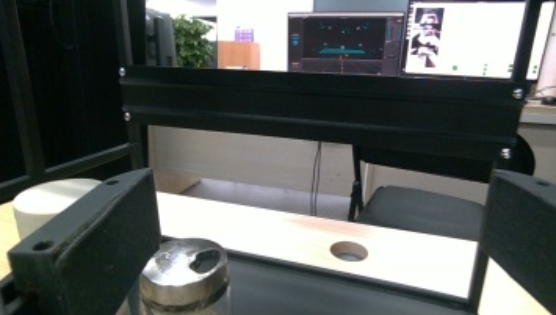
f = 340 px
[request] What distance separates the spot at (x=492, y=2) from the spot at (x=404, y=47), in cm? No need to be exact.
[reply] 44 cm.
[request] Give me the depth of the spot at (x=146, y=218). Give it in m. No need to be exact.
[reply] 0.09 m.
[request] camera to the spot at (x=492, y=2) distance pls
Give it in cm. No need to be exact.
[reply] 162 cm.
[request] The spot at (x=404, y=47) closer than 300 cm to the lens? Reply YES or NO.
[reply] YES.
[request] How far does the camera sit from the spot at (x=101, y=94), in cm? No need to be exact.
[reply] 167 cm.
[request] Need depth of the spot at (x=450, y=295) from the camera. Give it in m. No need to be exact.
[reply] 0.35 m.
